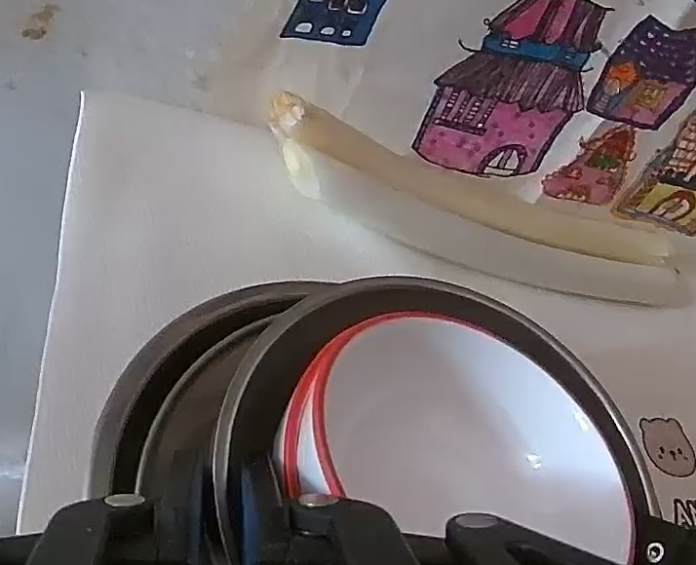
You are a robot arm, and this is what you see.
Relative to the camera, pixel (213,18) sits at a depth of 29 cm.
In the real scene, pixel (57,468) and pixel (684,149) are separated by 36 cm, point to point.
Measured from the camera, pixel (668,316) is 39 cm away.
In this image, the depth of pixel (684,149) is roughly 38 cm.
